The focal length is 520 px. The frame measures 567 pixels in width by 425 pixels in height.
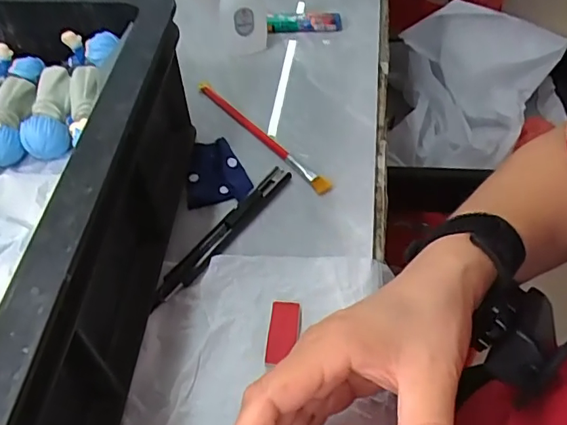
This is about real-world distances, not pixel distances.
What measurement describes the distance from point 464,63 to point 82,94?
1.482 ft

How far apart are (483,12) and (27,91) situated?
0.453 metres

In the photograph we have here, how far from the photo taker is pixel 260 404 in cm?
20.1

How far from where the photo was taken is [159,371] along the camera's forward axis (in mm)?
294

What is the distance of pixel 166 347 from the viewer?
30.3cm

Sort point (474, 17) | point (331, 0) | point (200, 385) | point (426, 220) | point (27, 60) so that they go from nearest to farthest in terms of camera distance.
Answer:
point (200, 385) < point (27, 60) < point (331, 0) < point (474, 17) < point (426, 220)

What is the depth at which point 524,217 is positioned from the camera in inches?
12.34

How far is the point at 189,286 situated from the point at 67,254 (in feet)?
0.428

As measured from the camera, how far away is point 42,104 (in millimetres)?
321

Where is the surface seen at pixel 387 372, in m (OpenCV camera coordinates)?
(0.043, 0.067, 0.217)

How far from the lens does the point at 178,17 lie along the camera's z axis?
1.801 ft

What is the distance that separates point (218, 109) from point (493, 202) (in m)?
0.230

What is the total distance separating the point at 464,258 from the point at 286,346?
4.34 inches

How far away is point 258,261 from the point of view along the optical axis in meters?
0.335

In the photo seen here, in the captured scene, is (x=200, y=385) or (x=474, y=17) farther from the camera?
(x=474, y=17)

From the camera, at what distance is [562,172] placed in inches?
12.70

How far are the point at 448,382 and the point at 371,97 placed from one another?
270 millimetres

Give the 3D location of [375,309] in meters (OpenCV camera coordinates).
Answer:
(0.041, 0.044, 0.234)

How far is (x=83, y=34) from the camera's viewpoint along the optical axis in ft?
1.126

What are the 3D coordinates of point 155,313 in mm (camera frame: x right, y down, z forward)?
(-78, 62, 318)

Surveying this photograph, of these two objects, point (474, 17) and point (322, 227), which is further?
point (474, 17)

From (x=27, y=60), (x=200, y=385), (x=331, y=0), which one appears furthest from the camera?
(x=331, y=0)

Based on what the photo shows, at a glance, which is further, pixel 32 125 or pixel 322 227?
pixel 322 227
